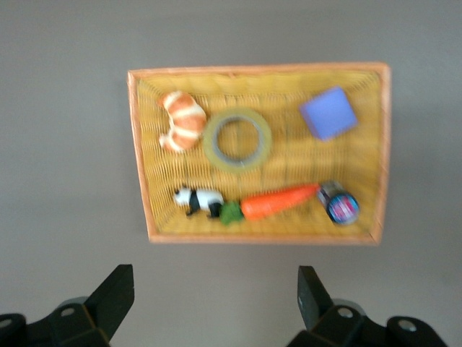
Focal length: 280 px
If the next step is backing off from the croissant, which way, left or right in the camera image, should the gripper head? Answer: right
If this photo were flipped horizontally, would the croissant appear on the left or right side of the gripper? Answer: right
